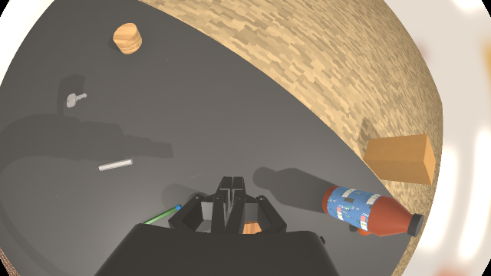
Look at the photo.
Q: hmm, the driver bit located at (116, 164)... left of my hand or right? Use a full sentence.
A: For alignment with the driver bit located at (116, 164), the direction of travel is left.
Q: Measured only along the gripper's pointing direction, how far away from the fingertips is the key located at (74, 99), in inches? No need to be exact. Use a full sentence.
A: Projected onto the approach axis, the distance from the fingertips to the key located at (74, 99) comes to 2 in.
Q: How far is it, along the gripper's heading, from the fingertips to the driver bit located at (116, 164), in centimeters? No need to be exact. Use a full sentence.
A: Looking down the gripper's axis, the fingertips are behind the driver bit located at (116, 164) by 4 cm.
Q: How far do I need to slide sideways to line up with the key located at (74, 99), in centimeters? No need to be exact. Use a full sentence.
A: The left/right displacement of the key located at (74, 99) relative to the tool tip is 29 cm left.
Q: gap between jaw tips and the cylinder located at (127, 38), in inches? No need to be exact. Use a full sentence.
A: The distance separating the cylinder located at (127, 38) from the fingertips is 10 in.
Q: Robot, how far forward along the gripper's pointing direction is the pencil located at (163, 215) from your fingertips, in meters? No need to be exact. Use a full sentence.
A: The fingertips would draw even with the pencil located at (163, 215) after a forward move of 0.04 m.
